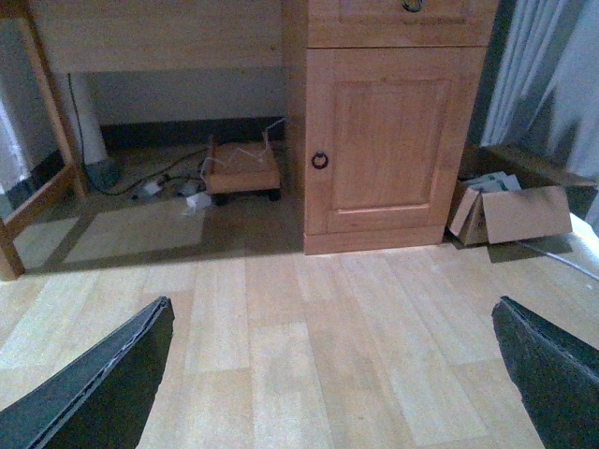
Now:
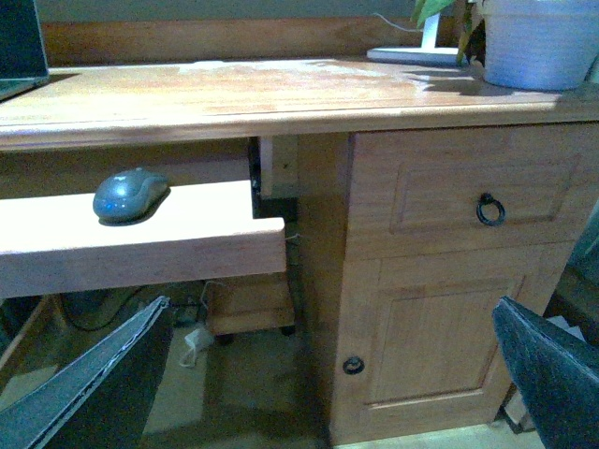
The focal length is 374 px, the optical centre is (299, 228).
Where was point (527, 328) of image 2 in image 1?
on the gripper
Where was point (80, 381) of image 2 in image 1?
on the gripper
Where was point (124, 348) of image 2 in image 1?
on the gripper
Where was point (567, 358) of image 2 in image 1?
on the gripper
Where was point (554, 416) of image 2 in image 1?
on the gripper
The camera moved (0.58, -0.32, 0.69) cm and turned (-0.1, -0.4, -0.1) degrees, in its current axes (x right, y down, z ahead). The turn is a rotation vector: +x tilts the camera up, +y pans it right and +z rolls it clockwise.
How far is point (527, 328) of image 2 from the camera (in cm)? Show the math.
In image 1: it moves with the camera, so can't triangulate
Estimated depth ~ 8.8 cm
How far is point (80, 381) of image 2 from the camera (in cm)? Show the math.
In image 1: it moves with the camera, so can't triangulate
Estimated depth ~ 6.9 cm
